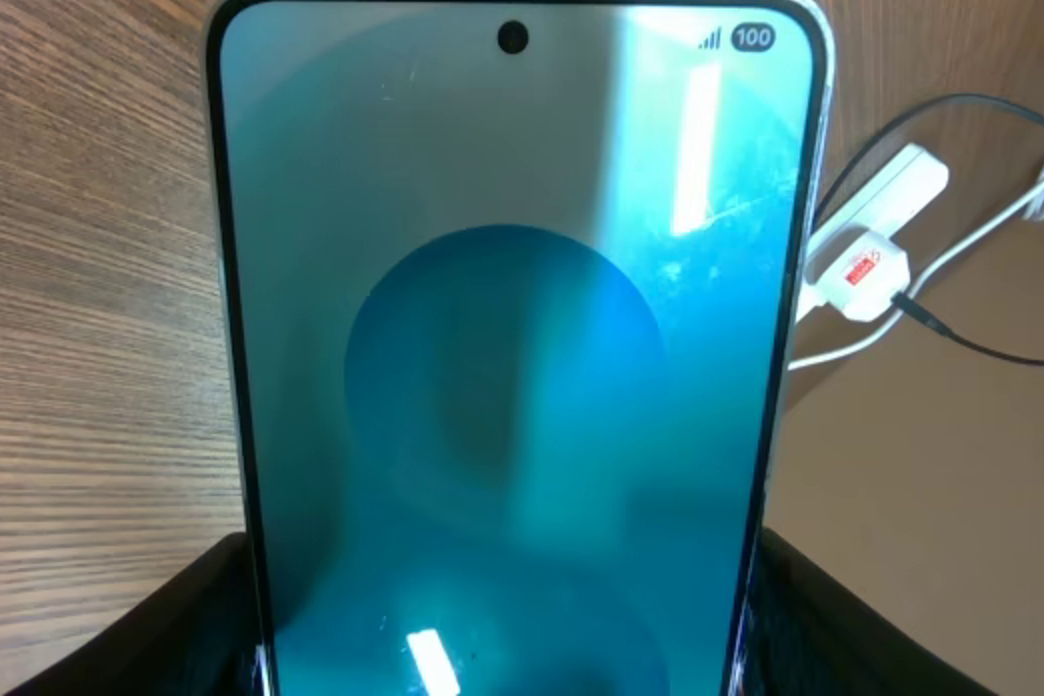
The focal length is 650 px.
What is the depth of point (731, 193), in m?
0.074
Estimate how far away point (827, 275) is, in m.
0.399
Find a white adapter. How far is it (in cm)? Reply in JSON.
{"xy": [909, 183], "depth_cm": 39.6}
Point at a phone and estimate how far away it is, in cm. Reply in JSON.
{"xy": [519, 155], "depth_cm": 7.5}
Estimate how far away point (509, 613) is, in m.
0.093
